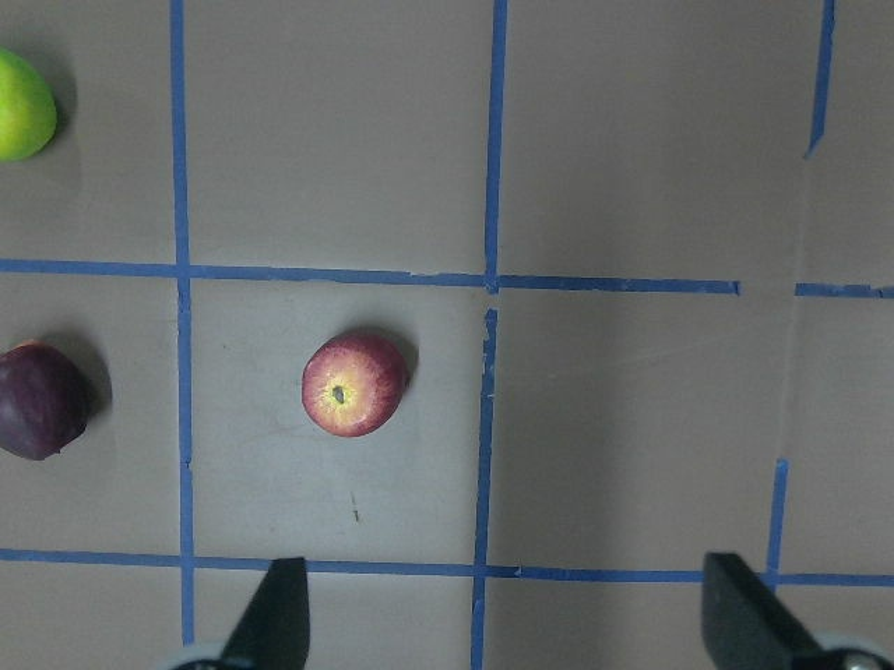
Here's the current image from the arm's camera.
How far forward, along the gripper's axis, is the purple apple at 41,402 from the tips of the jaws (cm)? Use a full sentence. Along where the gripper points, the separation between its tips and the purple apple at 41,402 is 29.7 centimeters.
how much do we shift the wrist sideways to center the fingers on the red apple at 356,384
Report lengths in cm. Use a full sentence. Seen from the wrist camera, the red apple at 356,384 is offset from the fingertips by 8.0 centimeters to the left.
